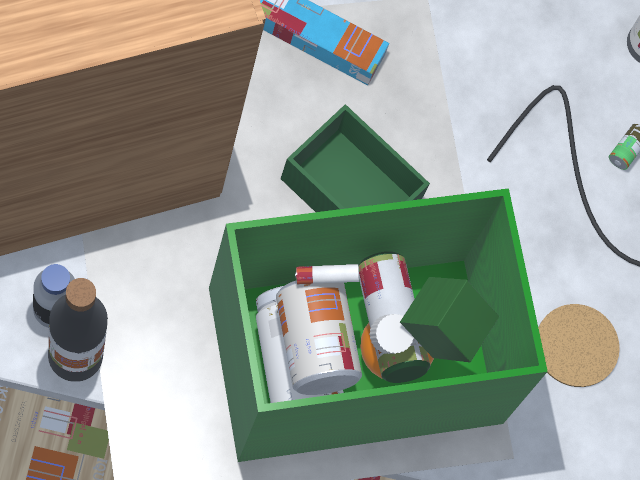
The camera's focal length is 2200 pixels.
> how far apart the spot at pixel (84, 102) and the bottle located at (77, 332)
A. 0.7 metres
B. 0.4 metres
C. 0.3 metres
C
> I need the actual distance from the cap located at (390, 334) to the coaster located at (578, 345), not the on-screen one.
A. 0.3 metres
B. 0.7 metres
A
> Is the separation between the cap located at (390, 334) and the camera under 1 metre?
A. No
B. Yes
A
